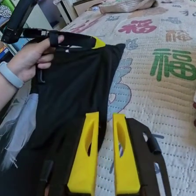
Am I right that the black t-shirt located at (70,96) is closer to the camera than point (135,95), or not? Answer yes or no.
no

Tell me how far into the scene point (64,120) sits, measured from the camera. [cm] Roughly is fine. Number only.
22

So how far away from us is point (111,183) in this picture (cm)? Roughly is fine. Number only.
13

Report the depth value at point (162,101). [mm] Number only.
177

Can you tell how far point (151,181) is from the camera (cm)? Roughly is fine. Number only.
5

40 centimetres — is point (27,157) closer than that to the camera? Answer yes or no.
yes

